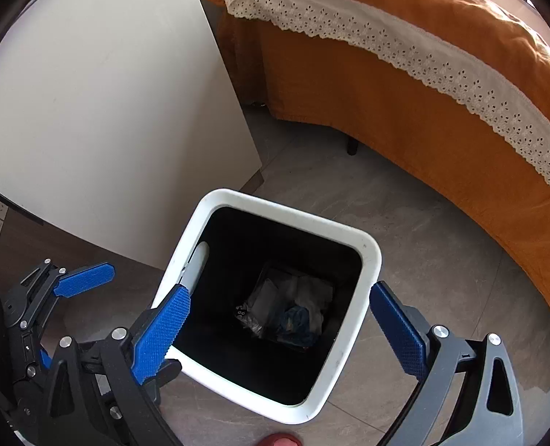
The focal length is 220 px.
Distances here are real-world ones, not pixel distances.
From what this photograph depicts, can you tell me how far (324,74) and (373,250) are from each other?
1.076 ft

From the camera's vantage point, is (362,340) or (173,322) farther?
(362,340)

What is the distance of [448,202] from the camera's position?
1.579 ft

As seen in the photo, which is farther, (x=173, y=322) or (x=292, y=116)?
(x=292, y=116)

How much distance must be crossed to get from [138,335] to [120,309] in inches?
26.67

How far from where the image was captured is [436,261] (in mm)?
439

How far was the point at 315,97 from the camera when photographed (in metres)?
0.408

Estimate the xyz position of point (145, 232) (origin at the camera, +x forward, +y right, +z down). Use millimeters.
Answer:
(341, -224, 16)

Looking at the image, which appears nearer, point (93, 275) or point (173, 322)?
point (173, 322)

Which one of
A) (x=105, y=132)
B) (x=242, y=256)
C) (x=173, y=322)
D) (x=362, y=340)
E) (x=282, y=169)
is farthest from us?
(x=282, y=169)

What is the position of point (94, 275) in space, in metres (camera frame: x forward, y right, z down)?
(0.129, -0.142, 0.040)

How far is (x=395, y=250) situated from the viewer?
47.3 centimetres

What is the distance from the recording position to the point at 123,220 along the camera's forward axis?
0.286 meters

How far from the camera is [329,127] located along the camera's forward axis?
0.636m

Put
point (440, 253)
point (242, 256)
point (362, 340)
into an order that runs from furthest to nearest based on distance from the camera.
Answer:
point (440, 253)
point (362, 340)
point (242, 256)

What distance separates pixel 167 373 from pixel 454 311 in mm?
592

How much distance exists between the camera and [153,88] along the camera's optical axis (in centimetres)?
20.8

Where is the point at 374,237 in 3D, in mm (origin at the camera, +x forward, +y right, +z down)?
(494, 238, 34)

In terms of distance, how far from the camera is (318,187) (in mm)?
568

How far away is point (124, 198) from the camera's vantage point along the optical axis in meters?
0.268

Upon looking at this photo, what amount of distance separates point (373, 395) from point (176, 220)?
564 mm

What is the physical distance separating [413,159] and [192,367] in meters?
0.492

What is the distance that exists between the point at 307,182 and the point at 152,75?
45.5cm
